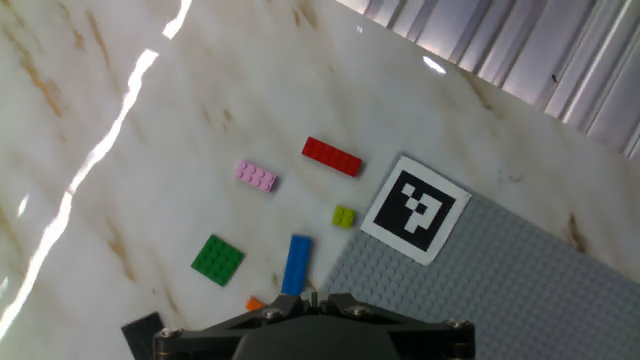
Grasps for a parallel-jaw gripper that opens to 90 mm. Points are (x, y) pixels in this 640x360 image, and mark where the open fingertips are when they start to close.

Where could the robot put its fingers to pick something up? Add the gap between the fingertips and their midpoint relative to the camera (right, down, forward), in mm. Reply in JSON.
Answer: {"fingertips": [[246, 196], [265, 155]], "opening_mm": 37, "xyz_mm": [-56, 0, 374]}

